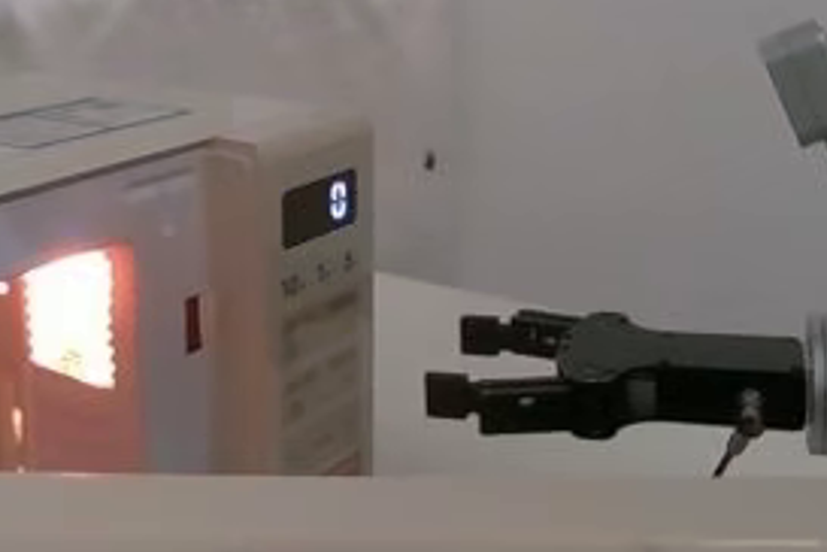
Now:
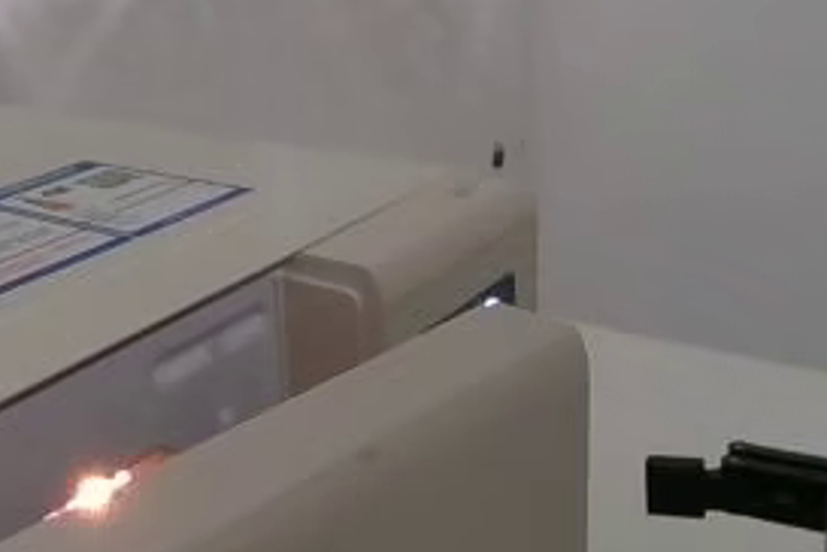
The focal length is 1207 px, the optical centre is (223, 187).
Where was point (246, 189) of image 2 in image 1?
[190, 111]
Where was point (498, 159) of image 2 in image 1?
[430, 162]
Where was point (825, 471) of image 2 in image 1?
[570, 321]
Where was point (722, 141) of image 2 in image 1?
[610, 150]
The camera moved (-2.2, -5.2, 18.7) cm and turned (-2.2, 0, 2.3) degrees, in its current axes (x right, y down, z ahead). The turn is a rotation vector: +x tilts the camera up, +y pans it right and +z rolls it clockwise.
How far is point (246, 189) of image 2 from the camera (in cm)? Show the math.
Match in image 1: (190, 111)
Lens distortion: small
With the camera's turn undone = (190, 111) rotated by (2.2, 0, -2.3) degrees = (186, 66)
Shift in y = 66 - 189 = -123 px
Pixels from centre = 66 - 187 = -121 px
Depth = (focal length * move down - pixels from centre * move ahead) / shift = (1207 * (-5.2) - (-121) * 18.7) / (-123) = (-6276.4 - (-2262.7)) / (-123) = -4013.7 / (-123) = 32.6 cm
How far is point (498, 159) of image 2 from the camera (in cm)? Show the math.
Match in image 1: (430, 162)
Lens distortion: small
With the camera's turn undone = (430, 162) rotated by (2.2, 0, -2.3) degrees = (428, 107)
Shift in x = 428 - 498 = -70 px
Pixels from centre = 428 - 223 = 205 px
Depth = (focal length * move right - pixels from centre * move ahead) / shift = (1207 * (-2.2) - 205 * 18.7) / (-70) = (-2655.4 - 3833.5) / (-70) = -6488.9 / (-70) = 92.7 cm
